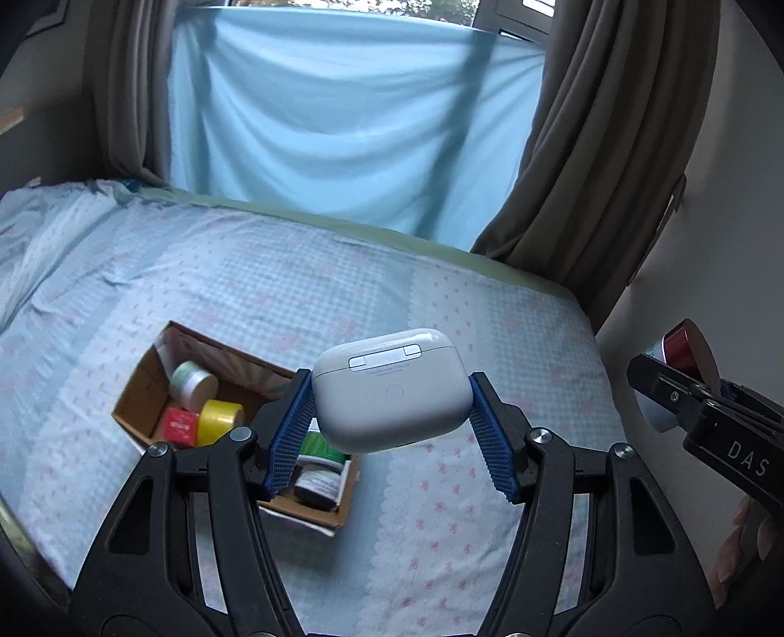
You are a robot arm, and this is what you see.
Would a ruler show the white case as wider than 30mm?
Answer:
Yes
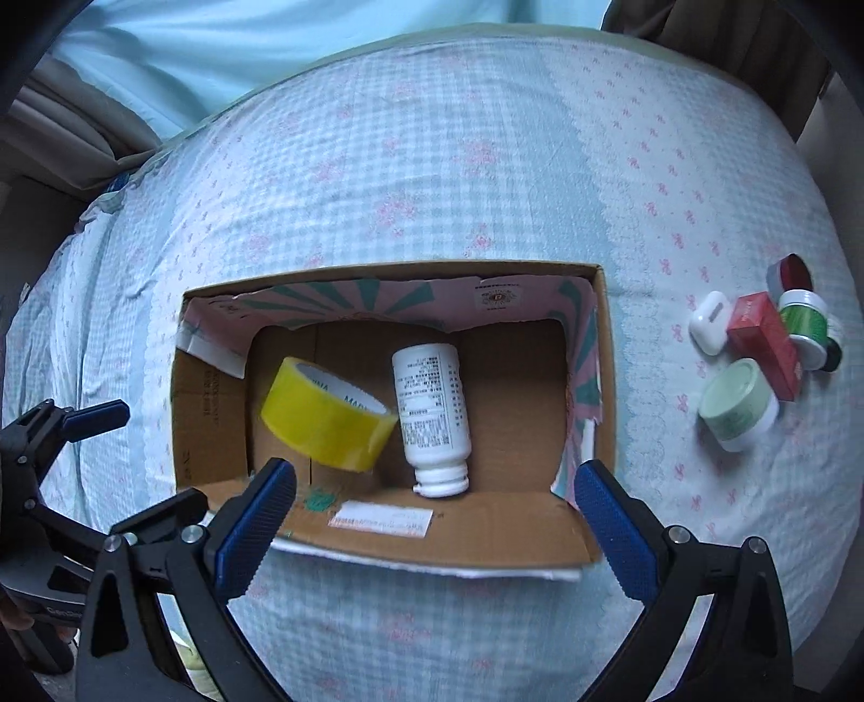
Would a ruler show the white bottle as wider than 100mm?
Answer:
No
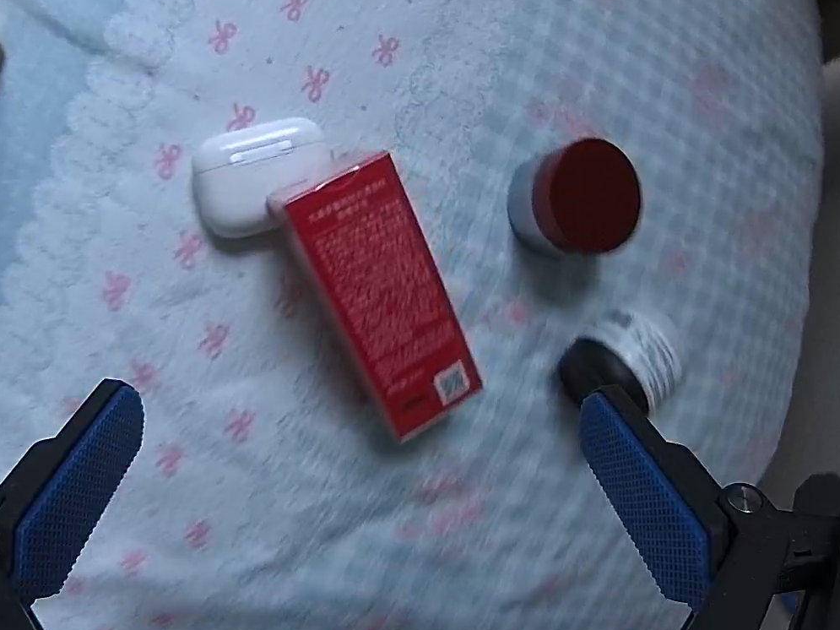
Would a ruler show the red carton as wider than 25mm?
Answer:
Yes
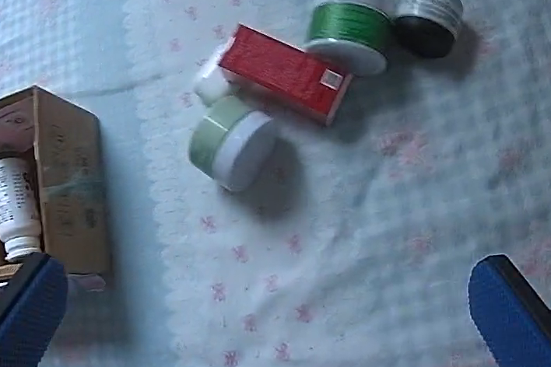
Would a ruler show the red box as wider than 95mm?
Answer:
No
